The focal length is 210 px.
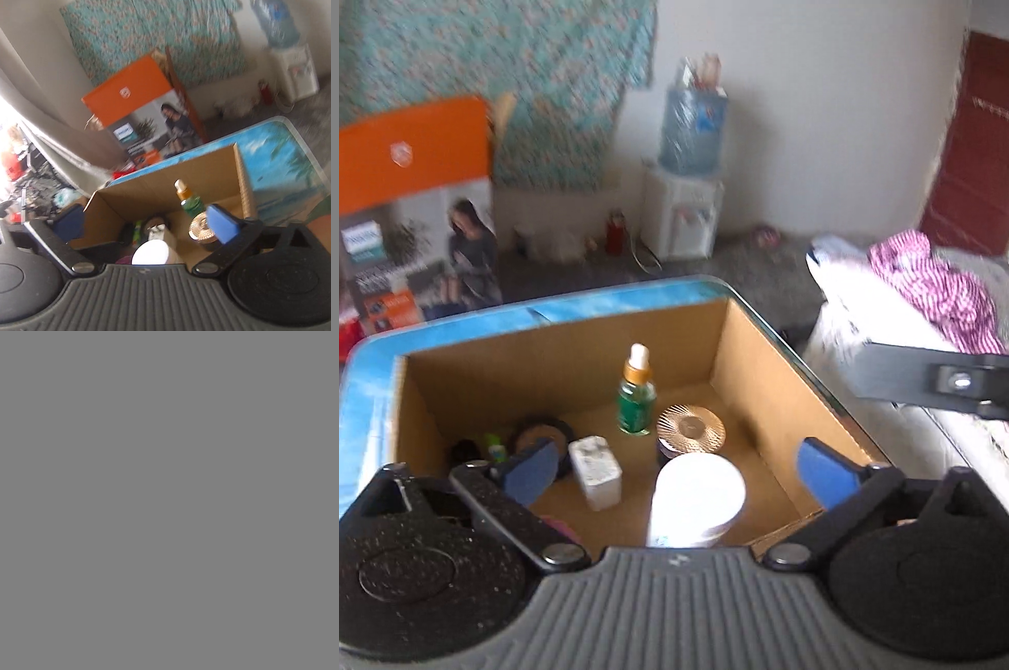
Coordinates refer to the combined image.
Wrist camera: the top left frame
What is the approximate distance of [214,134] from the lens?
1514 mm

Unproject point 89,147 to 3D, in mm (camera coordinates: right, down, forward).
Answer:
(-540, -127, 1425)

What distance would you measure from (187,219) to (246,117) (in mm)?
1270

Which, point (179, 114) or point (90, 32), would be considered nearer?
point (179, 114)

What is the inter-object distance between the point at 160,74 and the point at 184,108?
0.216 m

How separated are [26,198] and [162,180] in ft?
5.778

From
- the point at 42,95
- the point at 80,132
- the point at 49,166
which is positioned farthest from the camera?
the point at 49,166

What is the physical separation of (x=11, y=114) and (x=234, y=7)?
1763 millimetres

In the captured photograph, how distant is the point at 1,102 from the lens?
1.054 metres

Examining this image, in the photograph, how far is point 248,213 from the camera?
19.5cm

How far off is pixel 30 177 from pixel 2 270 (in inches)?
75.81

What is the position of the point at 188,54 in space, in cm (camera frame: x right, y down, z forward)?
(18.7, -84.1, 143.8)

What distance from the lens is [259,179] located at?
0.388 m

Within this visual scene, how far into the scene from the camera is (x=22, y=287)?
0.040m

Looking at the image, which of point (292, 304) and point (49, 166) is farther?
point (49, 166)

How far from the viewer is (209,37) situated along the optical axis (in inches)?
52.19

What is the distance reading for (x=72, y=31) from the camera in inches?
54.96

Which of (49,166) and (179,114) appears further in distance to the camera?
(49,166)

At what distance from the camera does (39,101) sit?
121.0cm

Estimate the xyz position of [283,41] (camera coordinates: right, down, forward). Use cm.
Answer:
(81.3, -80.4, 105.2)

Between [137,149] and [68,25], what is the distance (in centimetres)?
129.3

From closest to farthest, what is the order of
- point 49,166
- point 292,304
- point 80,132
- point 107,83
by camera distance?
point 292,304, point 107,83, point 80,132, point 49,166

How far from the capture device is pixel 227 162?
1.132ft
